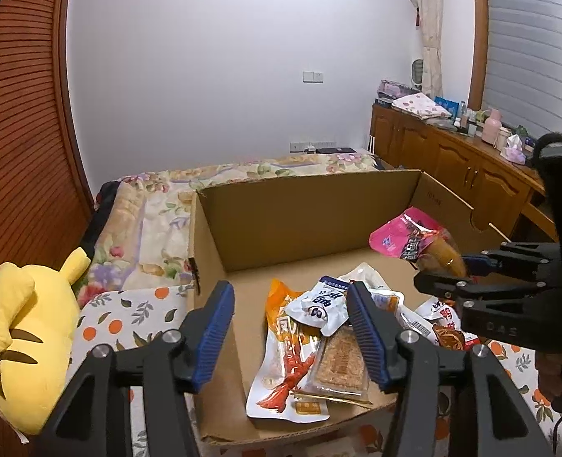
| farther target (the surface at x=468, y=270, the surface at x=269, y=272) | the surface at x=269, y=272 |
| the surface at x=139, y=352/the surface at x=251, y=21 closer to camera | the surface at x=139, y=352 |
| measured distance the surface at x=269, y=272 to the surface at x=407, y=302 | 18.3 centimeters |
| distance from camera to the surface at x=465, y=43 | 112.9 centimeters |
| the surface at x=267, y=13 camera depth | 133.9 centimeters |
